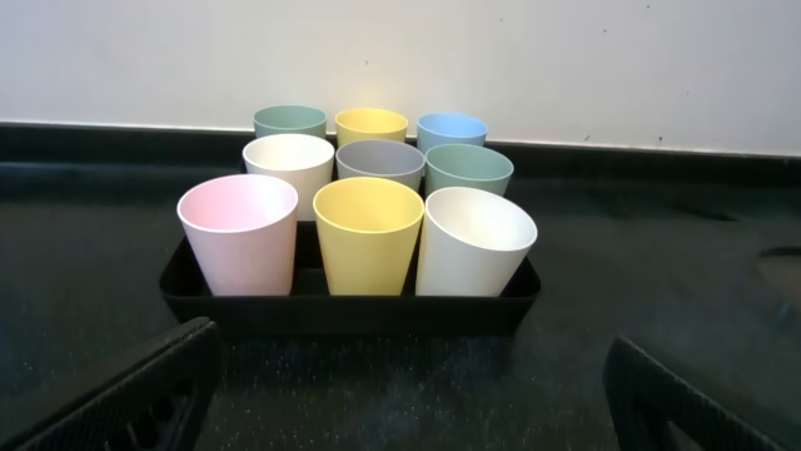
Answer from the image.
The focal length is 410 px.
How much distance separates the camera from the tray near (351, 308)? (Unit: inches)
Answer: Roughly 10.5 in.
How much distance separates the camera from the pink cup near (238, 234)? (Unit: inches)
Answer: Roughly 9.3 in.
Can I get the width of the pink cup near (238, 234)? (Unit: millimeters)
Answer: Roughly 66 mm.
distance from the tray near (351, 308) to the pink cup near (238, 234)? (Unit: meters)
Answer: Roughly 0.085 m.
